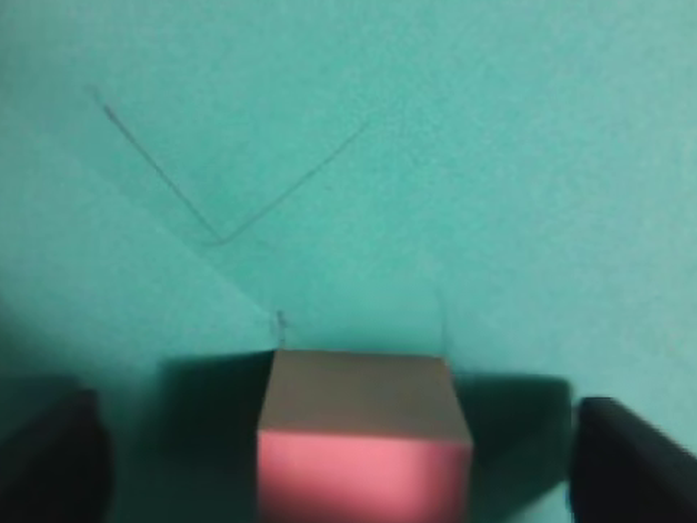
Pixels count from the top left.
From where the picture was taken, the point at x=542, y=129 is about 117mm away.
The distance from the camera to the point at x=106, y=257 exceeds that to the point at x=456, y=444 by 24mm.
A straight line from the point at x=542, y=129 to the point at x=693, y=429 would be 63mm long.
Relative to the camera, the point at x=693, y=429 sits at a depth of 133mm.
